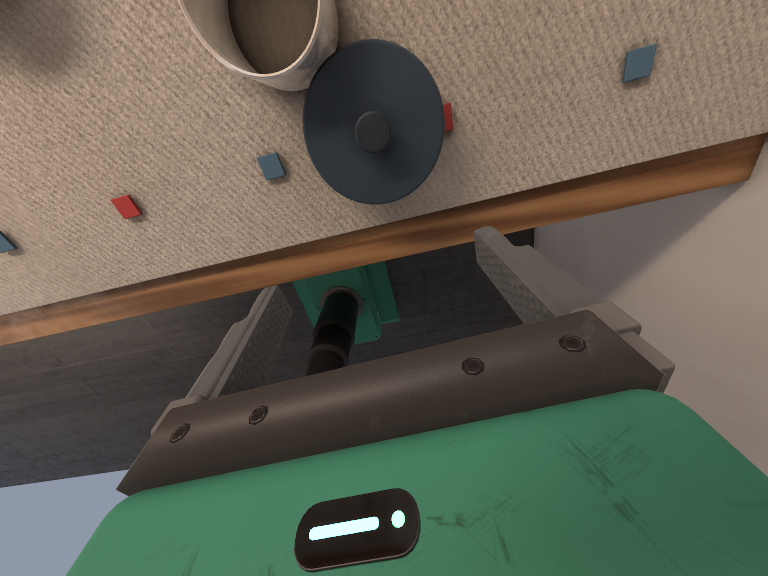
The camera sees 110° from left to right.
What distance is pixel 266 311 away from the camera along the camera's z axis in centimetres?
13.4

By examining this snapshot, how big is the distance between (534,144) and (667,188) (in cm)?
27.4

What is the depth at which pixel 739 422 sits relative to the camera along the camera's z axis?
0.571 m

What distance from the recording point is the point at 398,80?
0.340 meters

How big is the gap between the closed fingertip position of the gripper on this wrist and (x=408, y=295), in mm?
1347

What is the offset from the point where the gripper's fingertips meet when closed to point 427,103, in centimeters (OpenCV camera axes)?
(6.1, -23.3, 20.0)

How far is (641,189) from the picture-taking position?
0.482 metres

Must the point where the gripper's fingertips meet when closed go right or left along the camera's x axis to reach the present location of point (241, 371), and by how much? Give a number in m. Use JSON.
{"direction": "left", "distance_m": 0.051}

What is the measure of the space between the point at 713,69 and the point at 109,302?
1.165 meters

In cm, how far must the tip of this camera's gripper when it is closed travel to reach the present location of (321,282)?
106.0

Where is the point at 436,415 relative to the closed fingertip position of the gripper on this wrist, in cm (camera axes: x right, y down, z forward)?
(1.4, 3.3, -10.1)

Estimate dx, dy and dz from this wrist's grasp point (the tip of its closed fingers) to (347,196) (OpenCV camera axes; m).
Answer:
(-0.052, -0.132, 0.260)

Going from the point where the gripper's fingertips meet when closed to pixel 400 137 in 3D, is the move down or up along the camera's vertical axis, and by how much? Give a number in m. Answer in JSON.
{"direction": "up", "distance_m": 0.200}

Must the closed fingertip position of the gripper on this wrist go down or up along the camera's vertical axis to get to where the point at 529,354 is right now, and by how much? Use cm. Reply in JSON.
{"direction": "down", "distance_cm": 2.2}

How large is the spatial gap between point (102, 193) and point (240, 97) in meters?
0.312

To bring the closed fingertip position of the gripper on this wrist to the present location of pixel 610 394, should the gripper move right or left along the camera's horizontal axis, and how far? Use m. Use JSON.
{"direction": "right", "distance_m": 0.044}

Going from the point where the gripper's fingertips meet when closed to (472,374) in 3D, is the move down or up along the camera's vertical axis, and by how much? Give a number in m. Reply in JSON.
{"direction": "down", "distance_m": 0.026}

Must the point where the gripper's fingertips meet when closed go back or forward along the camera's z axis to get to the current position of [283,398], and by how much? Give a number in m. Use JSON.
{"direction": "back", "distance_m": 0.087}

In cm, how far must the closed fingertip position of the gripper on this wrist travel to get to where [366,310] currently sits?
110.8

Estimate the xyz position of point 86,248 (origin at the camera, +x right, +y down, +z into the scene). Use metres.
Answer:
(-0.580, -0.077, 0.525)
